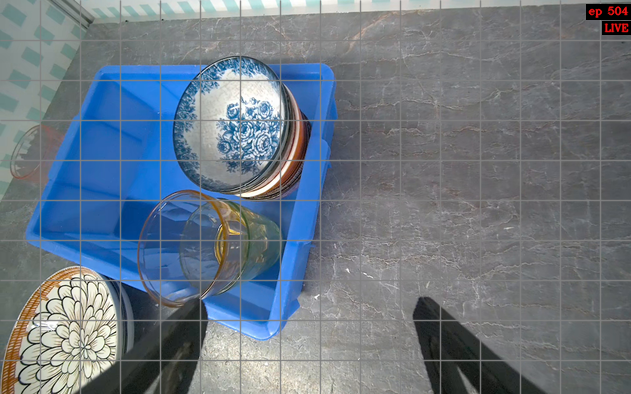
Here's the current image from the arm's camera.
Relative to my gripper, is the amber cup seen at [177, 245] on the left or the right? Left
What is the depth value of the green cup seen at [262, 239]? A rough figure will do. About 22 cm
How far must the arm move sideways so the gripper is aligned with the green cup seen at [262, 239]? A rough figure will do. Left by 4 cm
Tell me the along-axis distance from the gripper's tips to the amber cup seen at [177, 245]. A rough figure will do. About 10 cm
